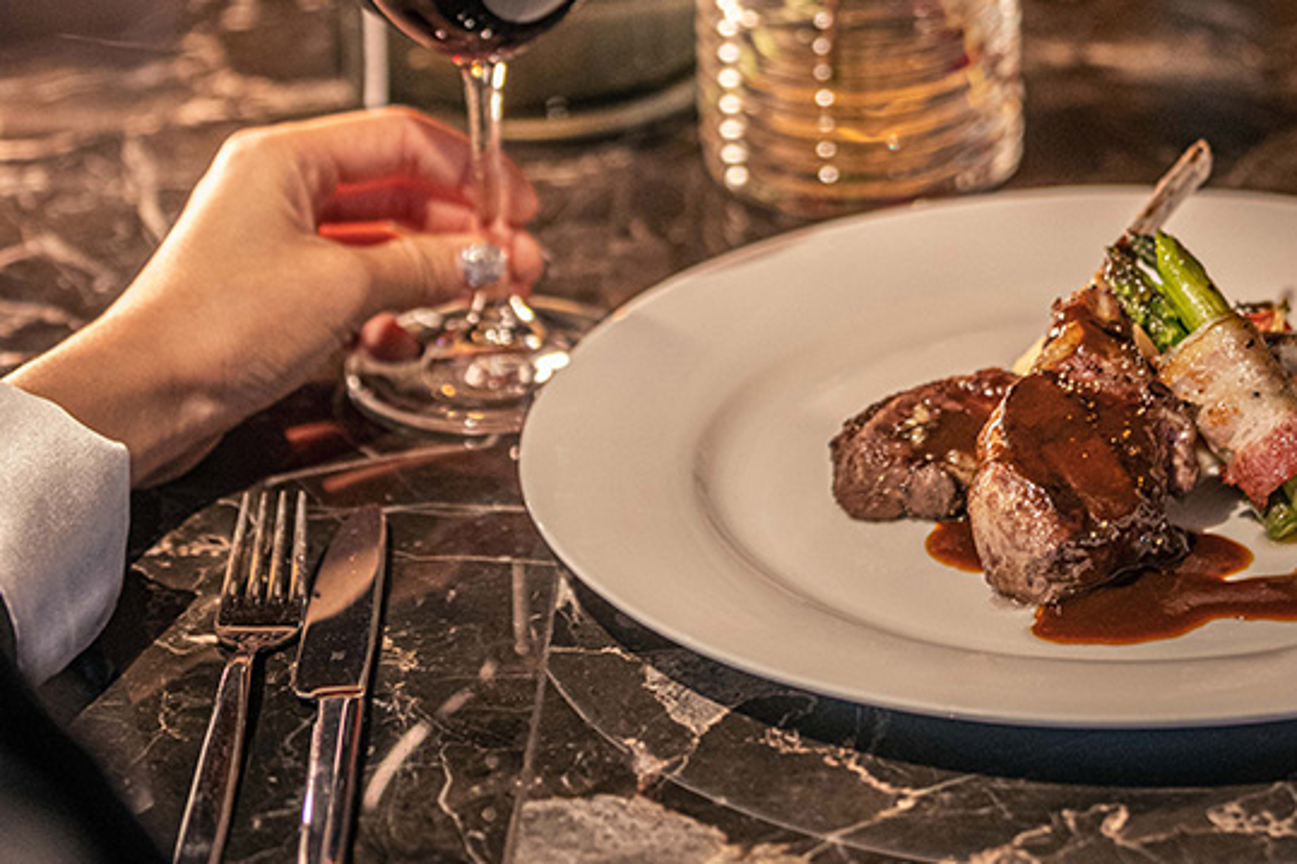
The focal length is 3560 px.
In this image, which is closer: the bacon-wrapped asparagus at (1233, 386) or the ribbed glass vase at (853, 66)? The bacon-wrapped asparagus
Looking at this photo, what's the depth of the spot at (788, 424)? 84.8 cm
the depth at the spot at (169, 371)? 83.8 cm
Could you estimate how far the spot at (1050, 268) is from the camera? 91.8 cm
How much distance separates the camera from the spot at (227, 395)? 85.1 cm
